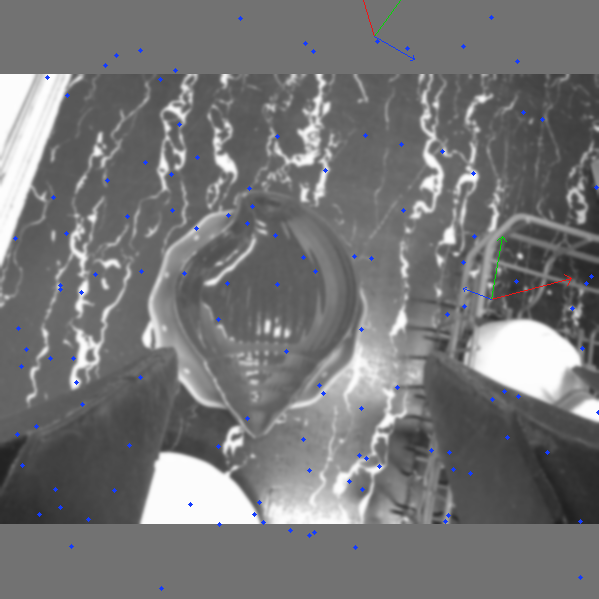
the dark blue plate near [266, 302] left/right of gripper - left
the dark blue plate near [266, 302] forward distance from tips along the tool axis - 6.1 inches
